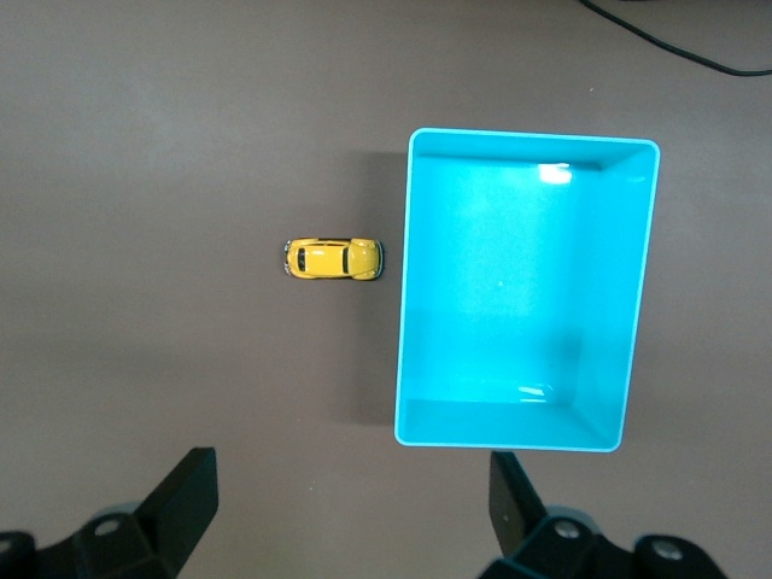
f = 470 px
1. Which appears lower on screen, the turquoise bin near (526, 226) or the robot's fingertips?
The robot's fingertips
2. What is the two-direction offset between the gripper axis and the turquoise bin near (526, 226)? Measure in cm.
17.3 centimeters right and 9.1 centimeters up
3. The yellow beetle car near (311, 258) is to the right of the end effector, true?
No
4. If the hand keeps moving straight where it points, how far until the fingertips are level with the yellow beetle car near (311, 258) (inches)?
13.8 inches
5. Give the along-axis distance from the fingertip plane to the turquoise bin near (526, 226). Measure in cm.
38.6 centimeters
